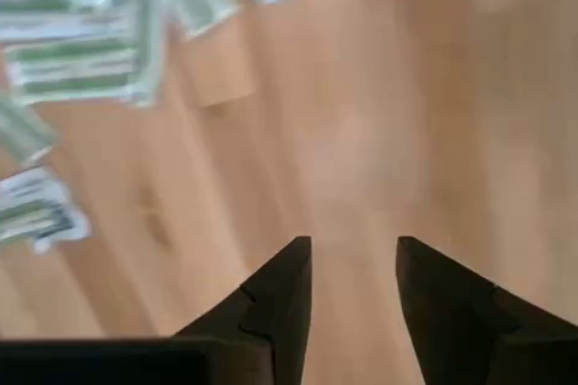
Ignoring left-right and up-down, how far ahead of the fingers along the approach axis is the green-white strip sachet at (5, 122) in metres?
Close to 0.150 meters.
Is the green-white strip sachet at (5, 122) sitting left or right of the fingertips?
For the green-white strip sachet at (5, 122), it's left.
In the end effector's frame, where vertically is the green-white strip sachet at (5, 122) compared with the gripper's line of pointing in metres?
0.005 meters up in the tool frame.
